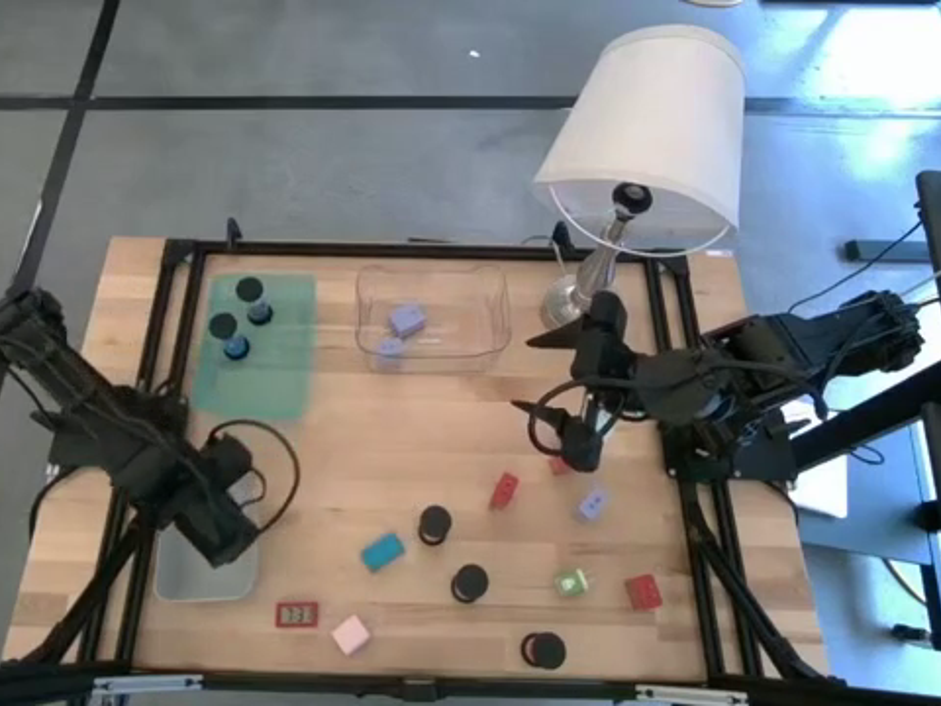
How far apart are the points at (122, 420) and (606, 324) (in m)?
0.506
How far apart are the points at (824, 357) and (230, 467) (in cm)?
64.9
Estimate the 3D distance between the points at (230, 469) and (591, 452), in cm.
43.2
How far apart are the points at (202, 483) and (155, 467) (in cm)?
6.3
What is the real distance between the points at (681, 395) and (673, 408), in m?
0.013
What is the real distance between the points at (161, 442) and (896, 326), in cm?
74.3
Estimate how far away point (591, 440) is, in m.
0.619
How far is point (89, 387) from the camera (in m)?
0.635
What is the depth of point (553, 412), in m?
0.653
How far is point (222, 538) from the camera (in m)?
0.646
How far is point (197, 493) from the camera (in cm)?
66.2
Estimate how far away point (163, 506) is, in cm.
64.8
